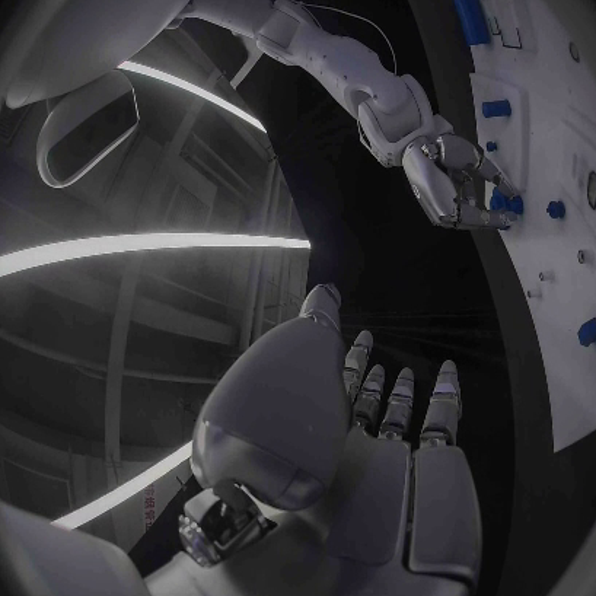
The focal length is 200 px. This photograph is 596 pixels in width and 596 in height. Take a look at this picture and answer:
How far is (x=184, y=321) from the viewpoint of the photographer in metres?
1.90

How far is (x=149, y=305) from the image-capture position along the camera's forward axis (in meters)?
1.64

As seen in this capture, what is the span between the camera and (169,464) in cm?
122.5

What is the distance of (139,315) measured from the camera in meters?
1.57

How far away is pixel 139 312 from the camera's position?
156.7 cm
